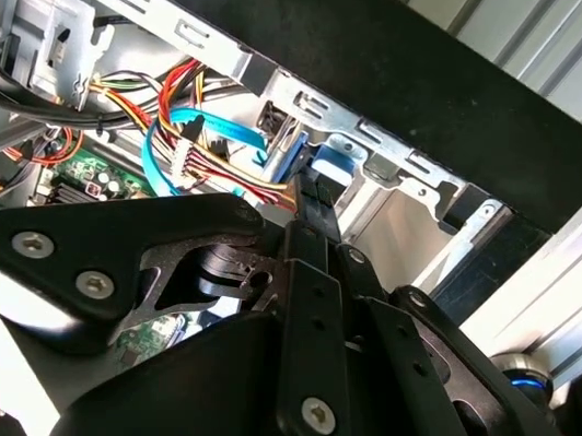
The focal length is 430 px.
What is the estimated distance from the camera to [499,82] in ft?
0.465

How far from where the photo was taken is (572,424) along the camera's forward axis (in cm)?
63.7

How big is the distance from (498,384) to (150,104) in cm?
25.7

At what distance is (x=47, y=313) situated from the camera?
2.67 inches

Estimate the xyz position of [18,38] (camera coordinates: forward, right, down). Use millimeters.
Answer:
(297, -190, -125)

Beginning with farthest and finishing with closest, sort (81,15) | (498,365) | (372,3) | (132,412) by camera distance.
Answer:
(498,365)
(81,15)
(372,3)
(132,412)

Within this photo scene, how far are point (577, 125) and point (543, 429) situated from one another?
0.338 ft

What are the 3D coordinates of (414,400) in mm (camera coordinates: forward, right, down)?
(75, 22, 32)

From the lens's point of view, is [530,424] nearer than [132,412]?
No

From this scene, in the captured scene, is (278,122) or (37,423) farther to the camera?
(278,122)

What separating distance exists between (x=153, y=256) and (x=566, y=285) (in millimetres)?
391

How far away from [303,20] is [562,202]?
11.1 cm

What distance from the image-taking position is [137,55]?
30.6cm

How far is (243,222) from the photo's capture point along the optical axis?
11.7 cm

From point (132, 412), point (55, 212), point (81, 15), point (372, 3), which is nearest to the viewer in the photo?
point (132, 412)

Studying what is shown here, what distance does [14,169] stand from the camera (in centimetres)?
34.0

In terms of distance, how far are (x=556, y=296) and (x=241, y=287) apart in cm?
36.0

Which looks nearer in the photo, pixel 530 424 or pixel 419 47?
pixel 530 424

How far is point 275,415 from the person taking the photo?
62mm

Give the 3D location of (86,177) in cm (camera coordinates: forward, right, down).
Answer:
(33.5, -16.0, -3.2)

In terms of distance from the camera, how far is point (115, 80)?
0.965 feet

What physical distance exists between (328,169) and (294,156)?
2.0 centimetres

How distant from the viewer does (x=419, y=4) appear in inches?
11.37
